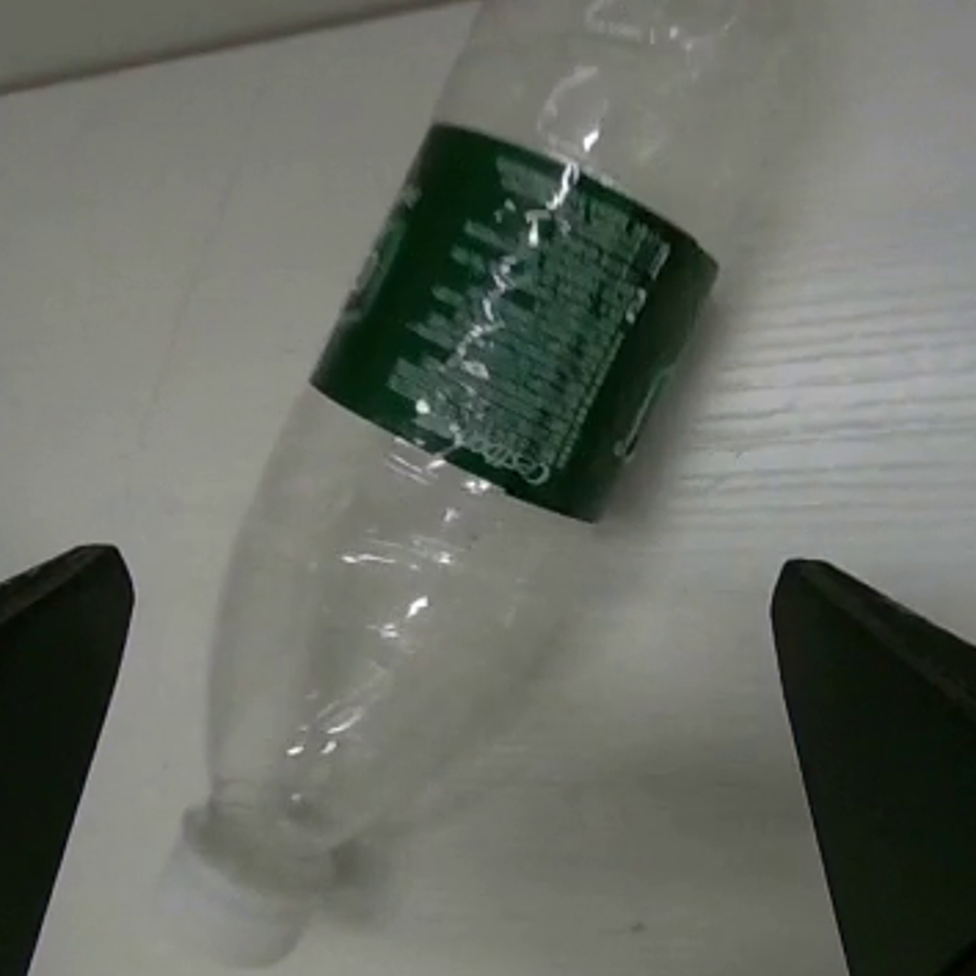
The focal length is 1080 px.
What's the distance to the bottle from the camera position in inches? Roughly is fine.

8 inches

